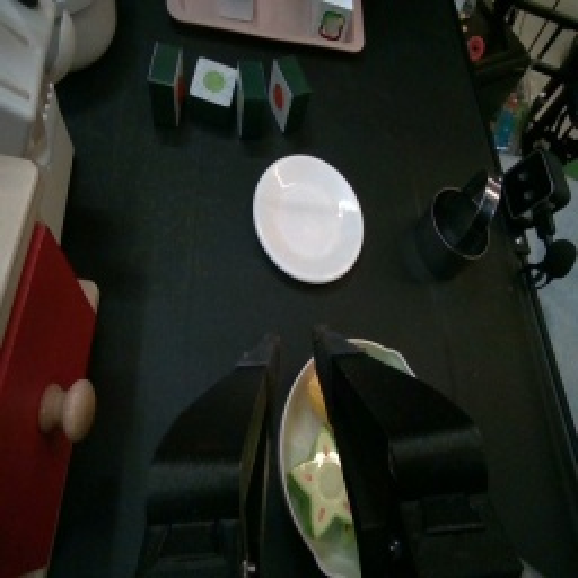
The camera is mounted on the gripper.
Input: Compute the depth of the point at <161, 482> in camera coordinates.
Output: 7.0 cm
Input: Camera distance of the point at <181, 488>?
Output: 6.9 cm
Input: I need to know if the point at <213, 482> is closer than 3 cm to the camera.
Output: no
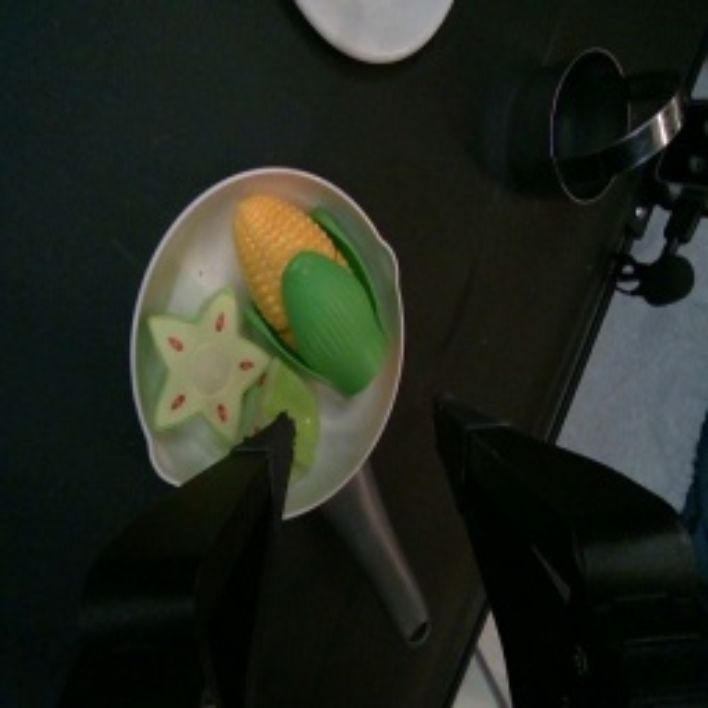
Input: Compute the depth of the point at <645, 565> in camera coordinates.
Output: 7.1 cm
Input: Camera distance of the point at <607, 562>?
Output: 7.1 cm
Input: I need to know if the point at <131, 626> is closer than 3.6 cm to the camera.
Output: no
